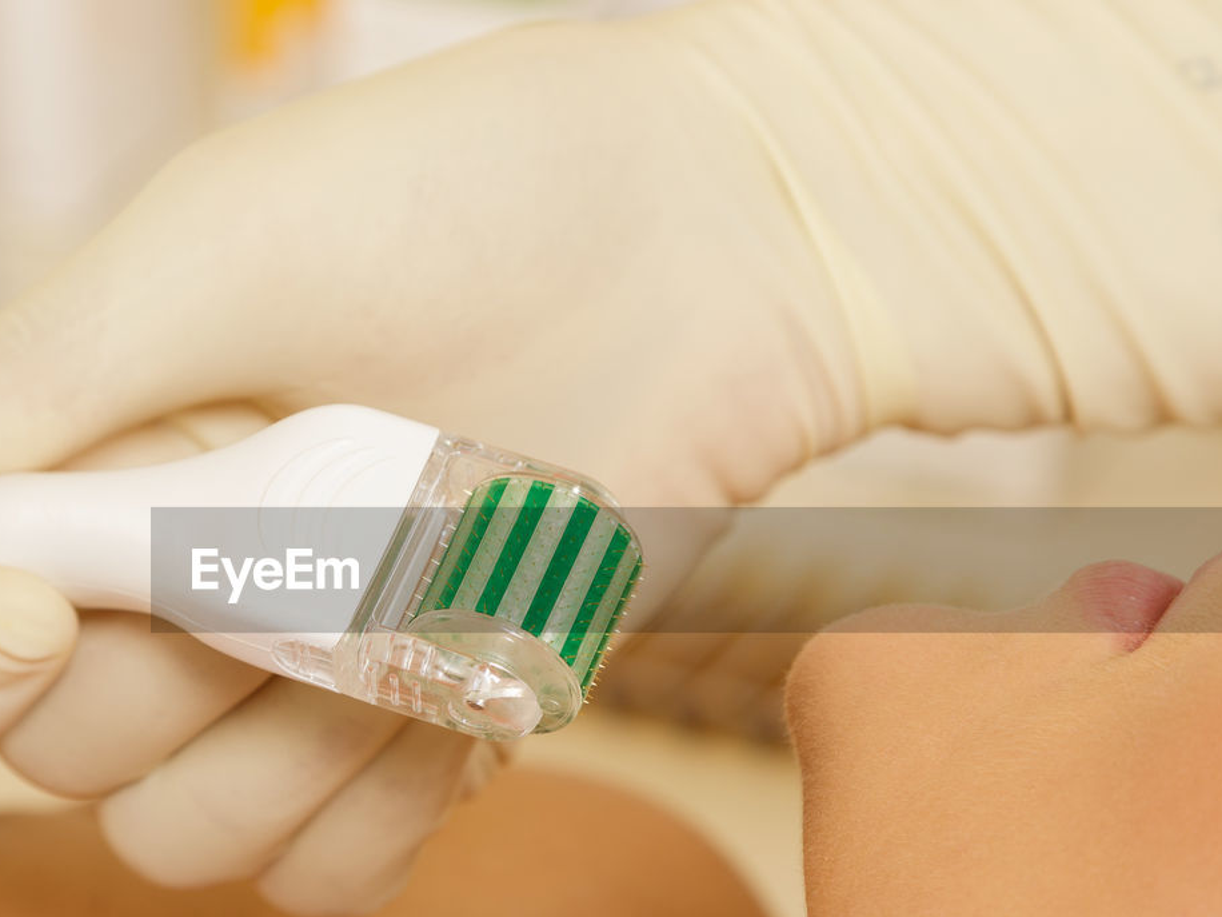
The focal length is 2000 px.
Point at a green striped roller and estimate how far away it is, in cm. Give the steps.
Pixel: (540, 566)
Opposite edges: (455, 527), (625, 606)
Apparent size = sqrt((625 - 455)^2 + (606 - 527)^2) = 187 px
Physical size ≈ 2.2 cm
Depth = focal length * physical size / apparent size = 2000 * 2.2 / 187 = 23.5 cm
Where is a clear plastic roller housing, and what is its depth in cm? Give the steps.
Pixel: (491, 597)
Opposite edges: (402, 710), (583, 477)
Apparent size = sqrt((583 - 402)^2 + (710 - 477)^2) = 295 px
Physical size ≈ 3.5 cm
Depth = focal length * physical size / apparent size = 2000 * 3.5 / 295 = 23.7 cm
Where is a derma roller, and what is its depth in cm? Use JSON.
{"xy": [412, 620], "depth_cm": 24.1}
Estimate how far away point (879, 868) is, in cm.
20.8
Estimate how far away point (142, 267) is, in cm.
28.0
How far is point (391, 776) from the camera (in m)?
0.307
